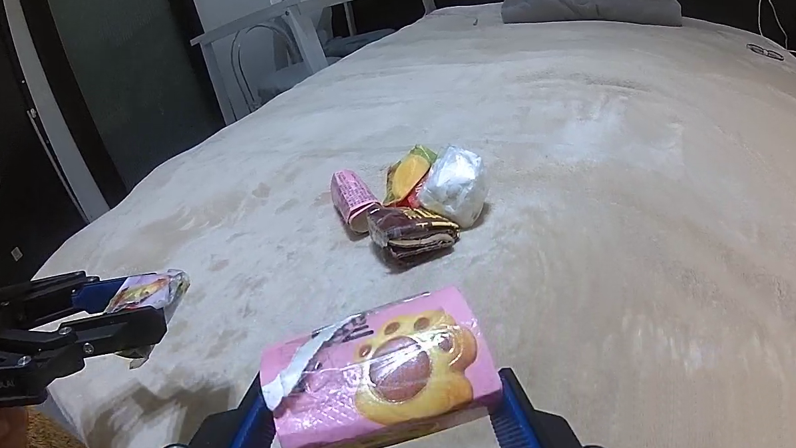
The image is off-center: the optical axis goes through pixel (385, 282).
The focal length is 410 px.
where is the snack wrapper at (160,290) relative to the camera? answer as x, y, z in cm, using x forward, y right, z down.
[18.7, -11.4, 0.7]
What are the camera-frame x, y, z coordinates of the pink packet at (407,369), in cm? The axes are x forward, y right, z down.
[10.2, 0.6, 2.3]
